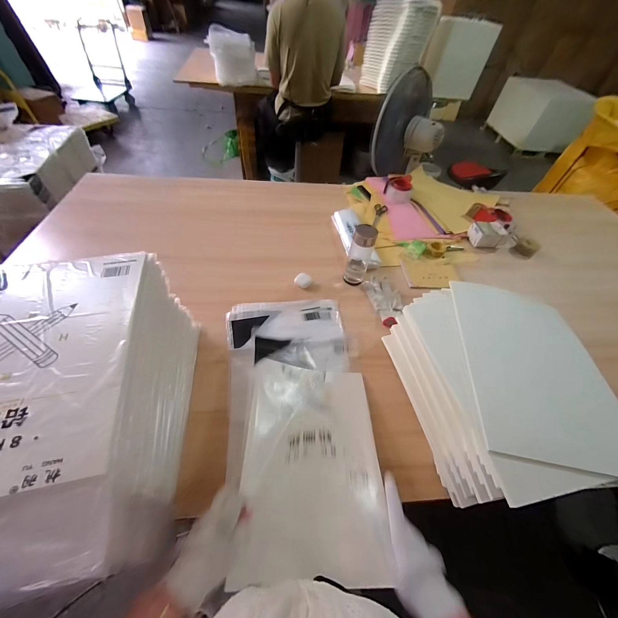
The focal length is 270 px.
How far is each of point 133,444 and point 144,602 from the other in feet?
0.560

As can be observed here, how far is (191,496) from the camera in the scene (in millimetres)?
497

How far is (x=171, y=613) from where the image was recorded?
0.306 meters

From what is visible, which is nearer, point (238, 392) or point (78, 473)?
point (78, 473)

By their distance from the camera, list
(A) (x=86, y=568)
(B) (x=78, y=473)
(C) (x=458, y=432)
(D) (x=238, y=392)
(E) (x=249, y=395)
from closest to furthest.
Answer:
(A) (x=86, y=568) → (B) (x=78, y=473) → (C) (x=458, y=432) → (E) (x=249, y=395) → (D) (x=238, y=392)

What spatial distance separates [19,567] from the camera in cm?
26.0

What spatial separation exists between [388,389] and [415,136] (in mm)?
1135

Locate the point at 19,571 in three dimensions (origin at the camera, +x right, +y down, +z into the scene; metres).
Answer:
(-0.279, 0.254, 0.259)

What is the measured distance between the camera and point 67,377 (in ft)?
1.183

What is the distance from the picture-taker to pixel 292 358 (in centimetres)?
66.0

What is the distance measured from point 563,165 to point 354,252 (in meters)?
2.049

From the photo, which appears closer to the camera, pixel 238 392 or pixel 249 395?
pixel 249 395

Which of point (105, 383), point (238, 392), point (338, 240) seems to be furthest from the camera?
point (338, 240)

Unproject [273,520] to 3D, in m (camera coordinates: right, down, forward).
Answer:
(-0.056, 0.336, 0.425)

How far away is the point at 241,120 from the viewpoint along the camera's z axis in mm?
2216

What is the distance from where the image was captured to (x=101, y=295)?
451 mm

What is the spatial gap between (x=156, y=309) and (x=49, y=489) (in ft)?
0.960

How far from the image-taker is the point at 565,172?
1810 millimetres

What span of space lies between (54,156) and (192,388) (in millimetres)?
1866

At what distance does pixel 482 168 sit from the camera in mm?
1816

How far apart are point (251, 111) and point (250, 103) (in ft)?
0.162

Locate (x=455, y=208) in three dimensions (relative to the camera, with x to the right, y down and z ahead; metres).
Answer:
(0.621, -0.426, 1.139)

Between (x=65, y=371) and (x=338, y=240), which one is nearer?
(x=65, y=371)
